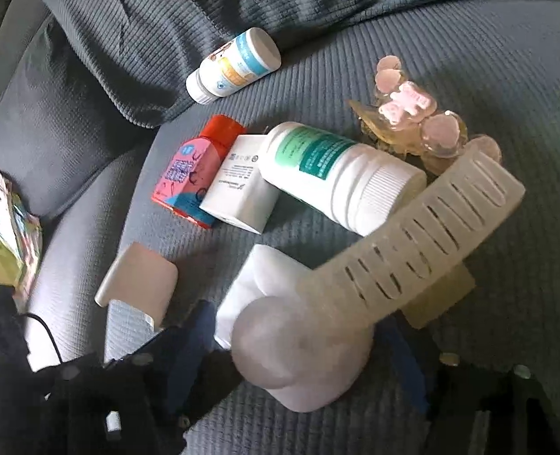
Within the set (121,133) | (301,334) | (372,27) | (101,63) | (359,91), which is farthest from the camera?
(121,133)

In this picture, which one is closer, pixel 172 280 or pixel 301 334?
pixel 301 334

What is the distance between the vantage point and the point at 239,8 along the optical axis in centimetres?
20.1

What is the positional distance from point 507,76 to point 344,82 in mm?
120

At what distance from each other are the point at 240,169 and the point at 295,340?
108 mm

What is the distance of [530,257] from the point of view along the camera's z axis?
0.261 feet

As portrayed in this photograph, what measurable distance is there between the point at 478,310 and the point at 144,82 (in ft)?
1.273

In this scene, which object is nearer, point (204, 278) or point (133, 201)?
point (204, 278)

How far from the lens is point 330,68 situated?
19.5 cm

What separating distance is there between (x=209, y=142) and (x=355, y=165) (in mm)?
111

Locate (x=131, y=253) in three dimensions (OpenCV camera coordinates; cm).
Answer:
(-10.3, 1.7, 16.8)

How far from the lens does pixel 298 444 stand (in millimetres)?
104

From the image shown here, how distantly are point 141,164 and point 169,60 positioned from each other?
0.553 ft

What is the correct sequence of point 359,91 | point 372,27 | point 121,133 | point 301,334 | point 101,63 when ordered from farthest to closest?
point 121,133 > point 101,63 > point 372,27 > point 359,91 > point 301,334

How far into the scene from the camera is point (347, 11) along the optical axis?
0.193m

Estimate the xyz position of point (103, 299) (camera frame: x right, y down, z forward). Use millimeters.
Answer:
(-117, 46, 148)

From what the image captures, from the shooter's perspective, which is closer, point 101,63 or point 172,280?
point 172,280

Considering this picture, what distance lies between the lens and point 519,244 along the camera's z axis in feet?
0.278

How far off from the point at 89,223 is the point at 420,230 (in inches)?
17.40

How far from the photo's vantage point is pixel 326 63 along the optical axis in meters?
0.202

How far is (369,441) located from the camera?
8.8 cm

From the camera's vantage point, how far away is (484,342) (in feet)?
0.264

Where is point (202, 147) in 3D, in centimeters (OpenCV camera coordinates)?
(-5.4, -5.5, 17.8)
